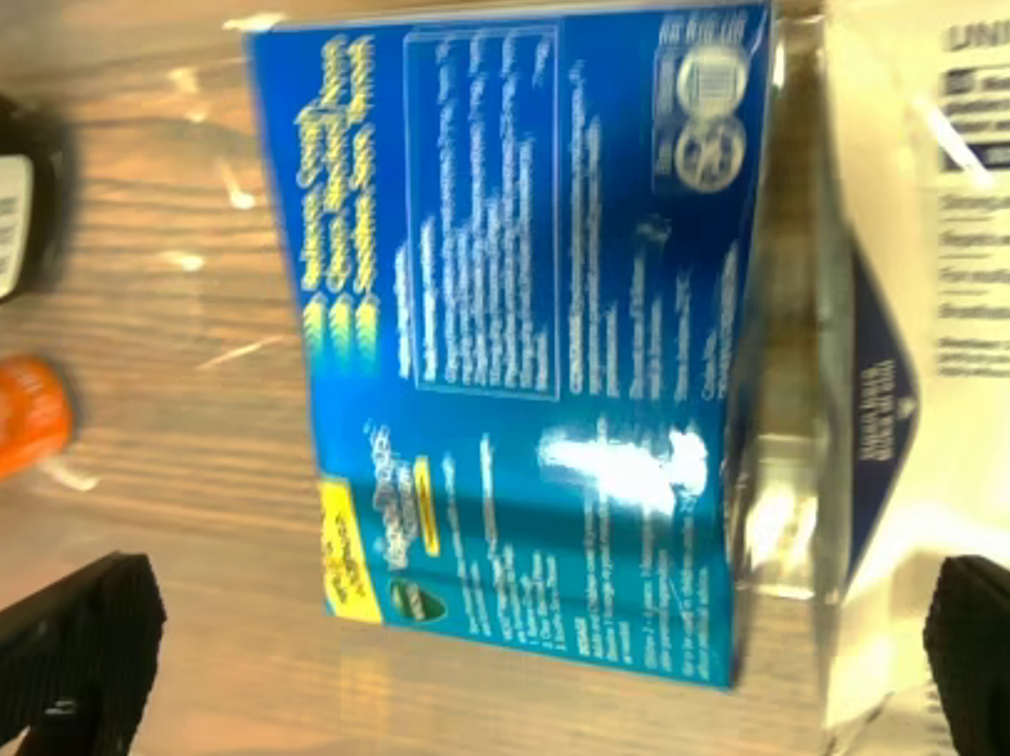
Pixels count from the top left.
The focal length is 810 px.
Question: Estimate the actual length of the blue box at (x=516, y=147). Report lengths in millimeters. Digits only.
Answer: 98

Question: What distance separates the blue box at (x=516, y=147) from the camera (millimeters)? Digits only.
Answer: 115

